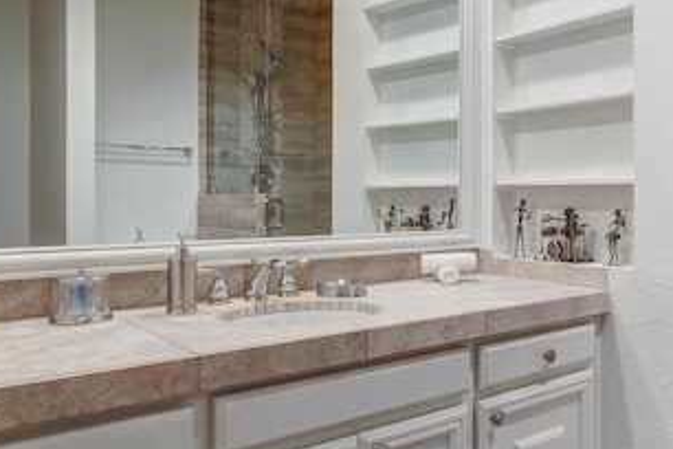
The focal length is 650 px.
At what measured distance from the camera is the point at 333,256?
2139 mm

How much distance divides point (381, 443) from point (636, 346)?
0.89 meters

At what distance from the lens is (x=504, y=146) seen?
2.36 m

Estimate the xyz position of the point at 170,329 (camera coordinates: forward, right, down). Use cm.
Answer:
(150, -35, 23)

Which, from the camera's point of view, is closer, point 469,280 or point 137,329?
point 137,329

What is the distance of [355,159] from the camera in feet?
7.52

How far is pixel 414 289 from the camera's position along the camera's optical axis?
2.10 meters

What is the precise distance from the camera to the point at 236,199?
204 centimetres

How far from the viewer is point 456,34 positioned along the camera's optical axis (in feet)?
7.80

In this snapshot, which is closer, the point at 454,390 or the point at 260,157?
the point at 454,390

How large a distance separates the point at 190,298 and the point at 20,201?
1.52 feet

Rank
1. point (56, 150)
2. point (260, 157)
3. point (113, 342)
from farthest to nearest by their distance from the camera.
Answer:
1. point (260, 157)
2. point (56, 150)
3. point (113, 342)

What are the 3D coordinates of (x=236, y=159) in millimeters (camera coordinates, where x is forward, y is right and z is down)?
(2036, -289, -198)

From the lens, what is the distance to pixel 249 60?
6.80 feet

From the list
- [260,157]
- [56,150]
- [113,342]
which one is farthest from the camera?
[260,157]

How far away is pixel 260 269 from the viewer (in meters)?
1.92

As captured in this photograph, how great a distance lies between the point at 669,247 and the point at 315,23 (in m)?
1.33

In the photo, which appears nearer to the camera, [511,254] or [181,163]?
[181,163]

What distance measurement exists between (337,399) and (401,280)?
0.90 m

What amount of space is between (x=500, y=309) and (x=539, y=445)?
1.39ft

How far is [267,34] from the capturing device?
82.9 inches

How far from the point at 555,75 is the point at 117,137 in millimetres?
1432

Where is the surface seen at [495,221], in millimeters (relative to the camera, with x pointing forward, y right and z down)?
(2383, 603, -13)
